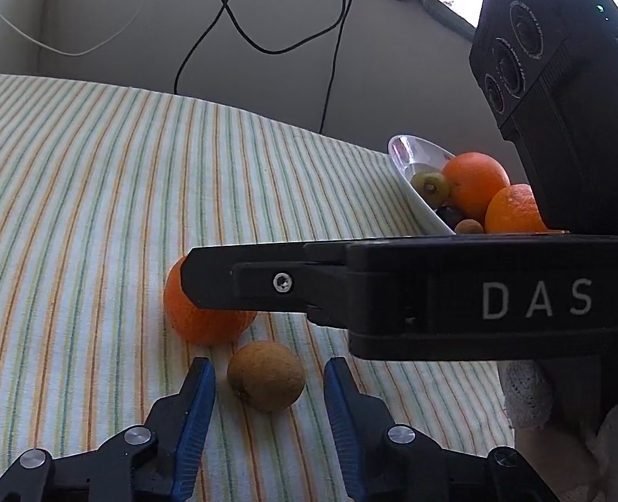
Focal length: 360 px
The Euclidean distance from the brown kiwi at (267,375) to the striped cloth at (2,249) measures 12.6 cm.
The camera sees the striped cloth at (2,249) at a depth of 11.4 cm.
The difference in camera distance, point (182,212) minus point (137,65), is -21.3 cm.
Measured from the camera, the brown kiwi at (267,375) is 11.5 cm away.
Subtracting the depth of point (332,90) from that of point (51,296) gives -37.6 cm.
